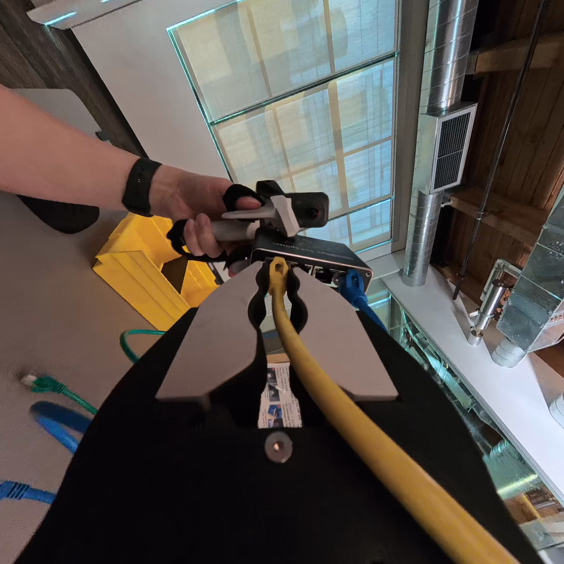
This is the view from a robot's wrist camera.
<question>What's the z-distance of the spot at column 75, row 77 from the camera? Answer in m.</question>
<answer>roughly 1.783 meters</answer>
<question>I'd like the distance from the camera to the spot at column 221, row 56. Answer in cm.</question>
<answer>roughly 214.8 centimeters</answer>
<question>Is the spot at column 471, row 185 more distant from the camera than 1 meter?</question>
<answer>yes</answer>
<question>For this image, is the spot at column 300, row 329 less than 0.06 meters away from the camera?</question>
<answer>no</answer>
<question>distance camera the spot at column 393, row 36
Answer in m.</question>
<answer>roughly 2.304 meters</answer>
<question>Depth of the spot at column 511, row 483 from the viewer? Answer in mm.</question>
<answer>roughly 2975 millimeters</answer>
